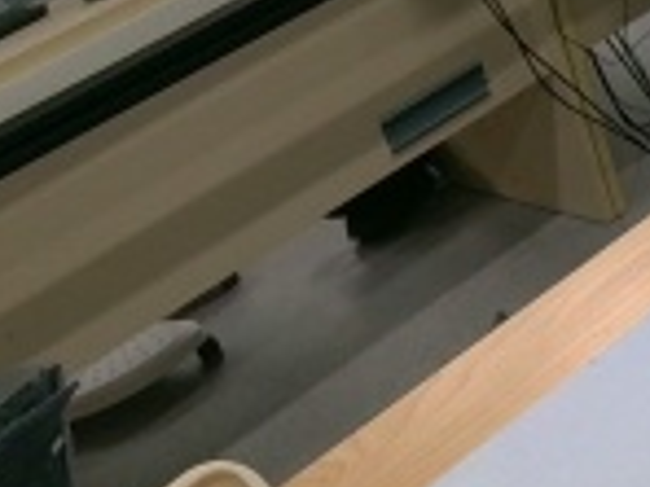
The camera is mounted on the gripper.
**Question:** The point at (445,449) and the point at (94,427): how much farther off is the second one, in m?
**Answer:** Something like 1.52m.

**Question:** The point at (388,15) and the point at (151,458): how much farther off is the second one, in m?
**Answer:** Something like 0.27m.

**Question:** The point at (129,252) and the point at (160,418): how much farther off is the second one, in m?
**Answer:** Something like 0.46m.

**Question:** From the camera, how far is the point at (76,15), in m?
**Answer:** About 1.38m.

